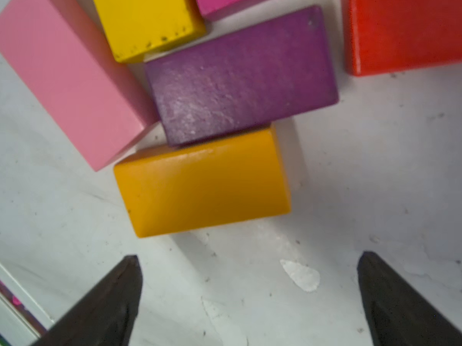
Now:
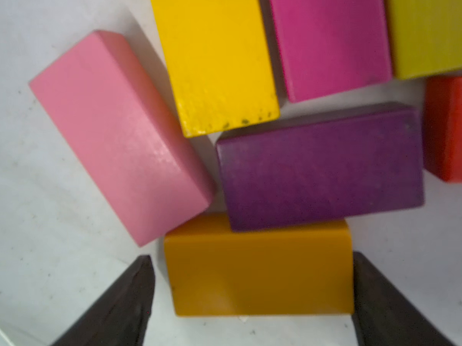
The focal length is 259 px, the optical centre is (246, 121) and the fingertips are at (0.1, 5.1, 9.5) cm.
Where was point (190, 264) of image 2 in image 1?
[140, 185]
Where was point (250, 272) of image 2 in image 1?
[193, 186]
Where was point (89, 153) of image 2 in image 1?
[42, 88]
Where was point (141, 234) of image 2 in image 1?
[94, 159]
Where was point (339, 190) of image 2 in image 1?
[257, 94]
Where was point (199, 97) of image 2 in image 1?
[122, 20]
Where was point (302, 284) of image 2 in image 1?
[241, 191]
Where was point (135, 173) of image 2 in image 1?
[83, 105]
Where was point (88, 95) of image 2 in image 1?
[33, 35]
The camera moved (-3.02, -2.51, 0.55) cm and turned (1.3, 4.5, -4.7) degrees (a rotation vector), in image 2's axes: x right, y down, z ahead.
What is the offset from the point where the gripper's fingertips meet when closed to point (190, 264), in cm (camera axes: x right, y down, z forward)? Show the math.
Same point in image 1: (140, 185)
Lens distortion: small
With the camera's turn undone = (140, 185) rotated by (-1.3, -4.5, 4.7) degrees = (109, 184)
Disparity in x = 109 - 190 = -81 px
Pixels from centre = 109 - 246 = -137 px
Depth = (focal length × move right - pixels from centre × move ahead) / disparity = (259 × (-3.02) - (-137) × 0.55) / (-81) = (-782.18 - (-75.35)) / (-81) = -706.83 / (-81) = 8.7 cm
Right of the camera ≈ -1.9 cm
Down from the camera ≈ 4.5 cm
From the fingertips = (right, down, depth) - fingertips = (-1.9, 4.5, 8.7) - (0.1, 5.1, 9.5) = (-2.0, -0.6, -0.8) cm
If I closed now, would that point be between the fingertips? yes
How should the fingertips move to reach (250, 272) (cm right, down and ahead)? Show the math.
Same point in image 1: (193, 186)
Lens distortion: small
With the camera's turn undone = (193, 186) rotated by (-1.3, -4.5, 4.7) degrees = (165, 188)
Disparity in x = 165 - 250 = -85 px
Pixels from centre = 165 - 246 = -81 px
Depth = (focal length × move right - pixels from centre × move ahead) / disparity = (259 × (-3.02) - (-81) × 0.55) / (-85) = (-782.18 - (-44.55)) / (-85) = -737.63 / (-85) = 8.7 cm
Right of the camera ≈ 0.1 cm
Down from the camera ≈ 4.7 cm
From the fingertips = (right, down, depth) - fingertips = (0.1, 4.7, 8.7) - (0.1, 5.1, 9.5) = (0.0, -0.4, -0.8) cm
If I closed now, would that point be between the fingertips? yes
